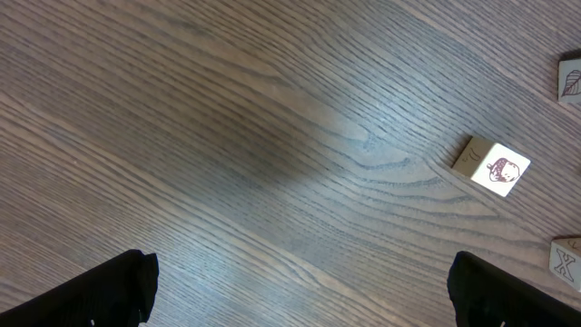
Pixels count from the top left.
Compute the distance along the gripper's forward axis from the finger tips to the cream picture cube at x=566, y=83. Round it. Looks like 15 centimeters.
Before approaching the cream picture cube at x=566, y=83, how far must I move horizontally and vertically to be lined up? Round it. About 20 centimeters right and 3 centimeters up.
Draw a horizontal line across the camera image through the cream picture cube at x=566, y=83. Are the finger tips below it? Yes.
